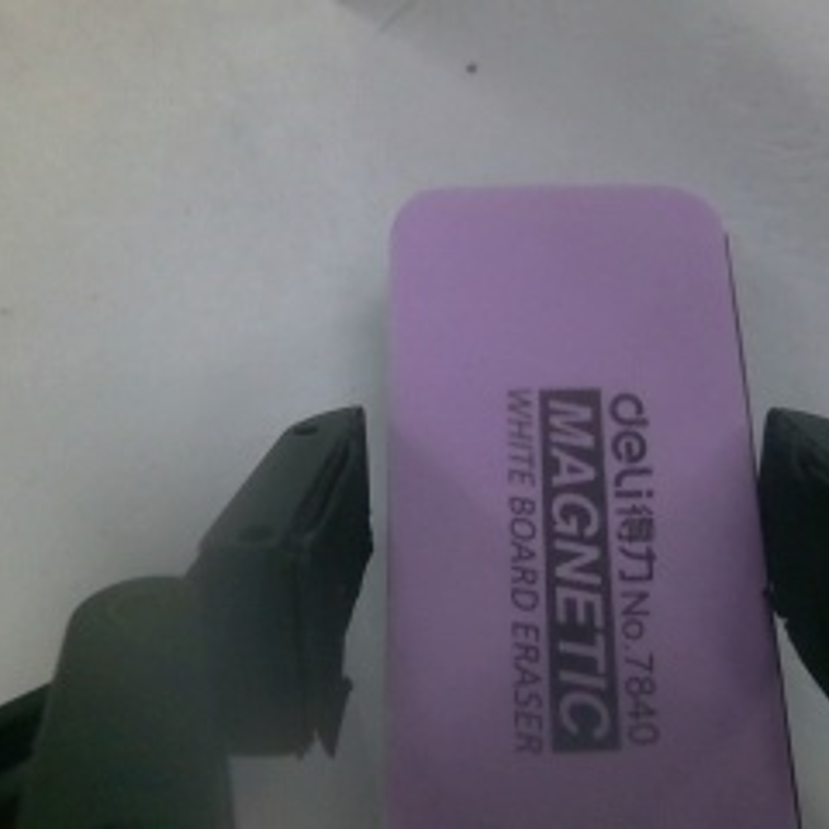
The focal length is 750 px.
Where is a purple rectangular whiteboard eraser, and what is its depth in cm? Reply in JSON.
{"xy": [585, 682], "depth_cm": 8.4}
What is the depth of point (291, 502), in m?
0.075
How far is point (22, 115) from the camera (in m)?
0.146
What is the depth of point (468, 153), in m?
0.149
